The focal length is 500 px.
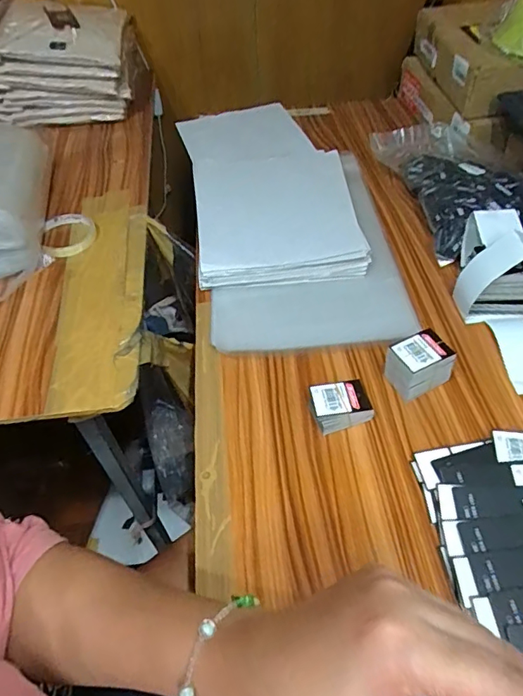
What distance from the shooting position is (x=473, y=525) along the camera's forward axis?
39.9 cm

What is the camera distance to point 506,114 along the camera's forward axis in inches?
28.62

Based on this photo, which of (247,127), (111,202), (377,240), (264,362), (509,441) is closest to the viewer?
(509,441)

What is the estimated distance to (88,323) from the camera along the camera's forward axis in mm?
585

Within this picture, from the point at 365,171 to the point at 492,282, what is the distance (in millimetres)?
349

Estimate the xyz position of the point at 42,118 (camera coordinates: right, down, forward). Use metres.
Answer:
(-0.421, -0.443, 0.954)

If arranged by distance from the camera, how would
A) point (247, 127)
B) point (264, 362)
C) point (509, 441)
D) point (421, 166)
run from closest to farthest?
point (509, 441) → point (264, 362) → point (421, 166) → point (247, 127)

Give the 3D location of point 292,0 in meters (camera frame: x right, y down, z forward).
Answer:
(0.070, -0.783, 1.119)

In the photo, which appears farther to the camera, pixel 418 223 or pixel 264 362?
pixel 418 223

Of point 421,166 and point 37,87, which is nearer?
point 421,166

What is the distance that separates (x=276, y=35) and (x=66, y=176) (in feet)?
2.358

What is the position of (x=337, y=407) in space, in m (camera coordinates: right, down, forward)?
(0.071, 0.056, 0.466)

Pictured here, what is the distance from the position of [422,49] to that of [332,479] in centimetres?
77.8

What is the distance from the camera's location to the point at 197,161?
0.811 metres

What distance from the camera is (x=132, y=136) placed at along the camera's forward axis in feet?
3.165

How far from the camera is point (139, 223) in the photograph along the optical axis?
2.354ft

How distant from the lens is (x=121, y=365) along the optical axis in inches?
21.43

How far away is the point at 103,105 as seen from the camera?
927mm

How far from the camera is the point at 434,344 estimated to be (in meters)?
0.476

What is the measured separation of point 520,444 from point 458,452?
5.5 centimetres

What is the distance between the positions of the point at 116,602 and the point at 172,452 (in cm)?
43.9

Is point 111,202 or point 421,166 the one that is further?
point 111,202

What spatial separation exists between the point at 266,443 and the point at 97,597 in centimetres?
22.8
